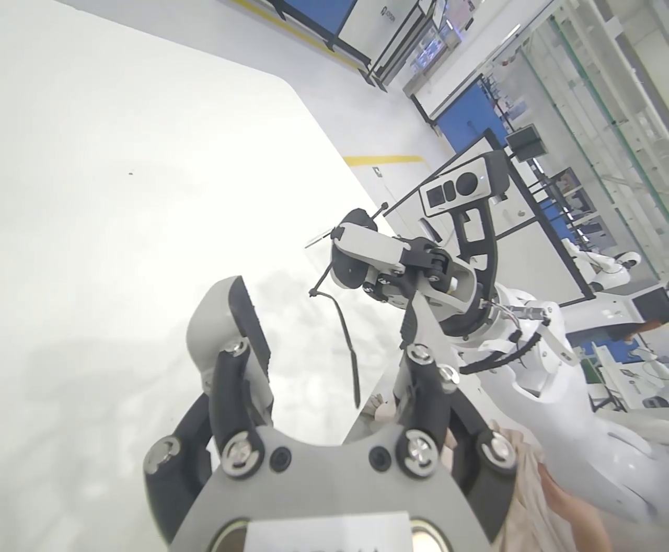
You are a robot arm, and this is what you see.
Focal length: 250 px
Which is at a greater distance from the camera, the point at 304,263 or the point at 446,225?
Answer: The point at 446,225.
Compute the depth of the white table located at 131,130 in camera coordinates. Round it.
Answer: Around 25 cm.
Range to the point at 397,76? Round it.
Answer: Around 332 cm.
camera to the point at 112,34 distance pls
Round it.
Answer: Around 28 cm.
